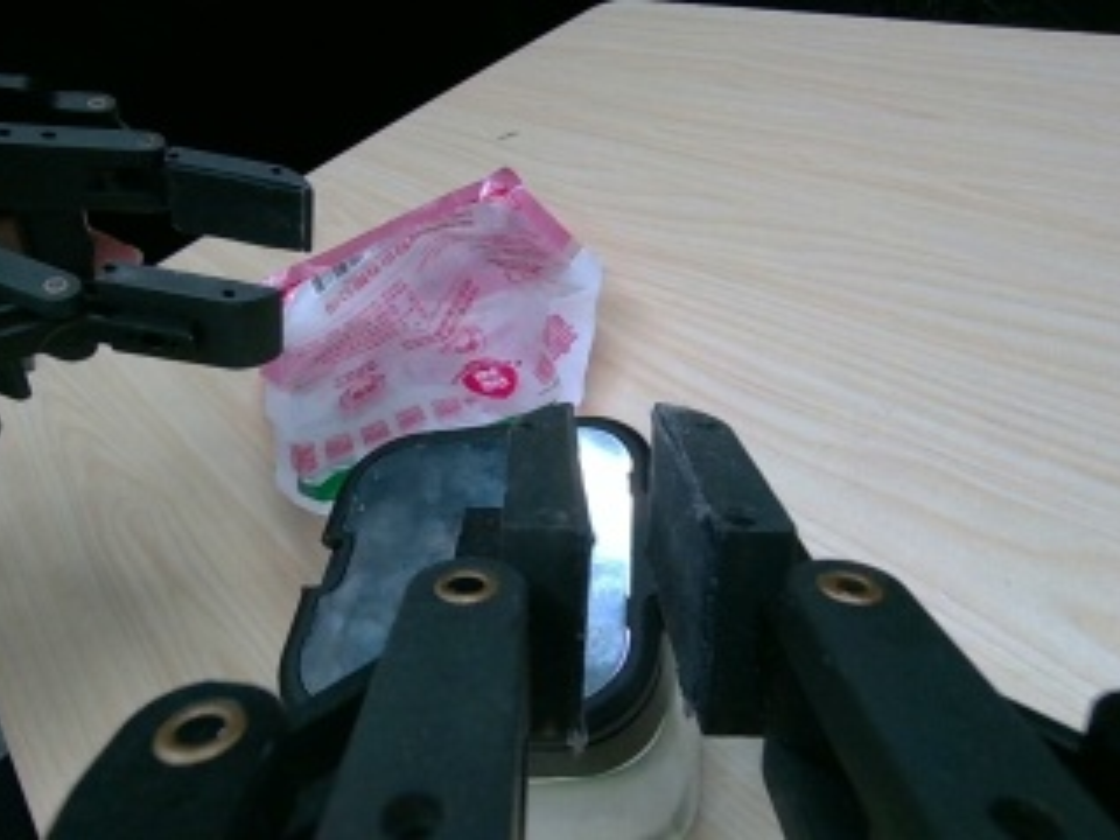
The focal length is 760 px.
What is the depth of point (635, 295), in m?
0.345
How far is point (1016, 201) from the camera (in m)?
0.329
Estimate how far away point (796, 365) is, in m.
0.291
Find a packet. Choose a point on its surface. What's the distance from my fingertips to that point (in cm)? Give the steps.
Where the fingertips would meet: at (608, 463), depth ~ 11.2 cm
Packet: at (439, 313), depth ~ 31.7 cm
Forward = object depth - fingertip depth = 31.7 - 11.2 = 20.5 cm
Right of the fingertips ~ -5.4 cm
Down from the fingertips ~ -5.1 cm
Straight-line distance = sqrt(forward**2 + right**2 + down**2) = sqrt(20.5**2 + (-5.4)**2 + (-5.1)**2) = 21.8 cm
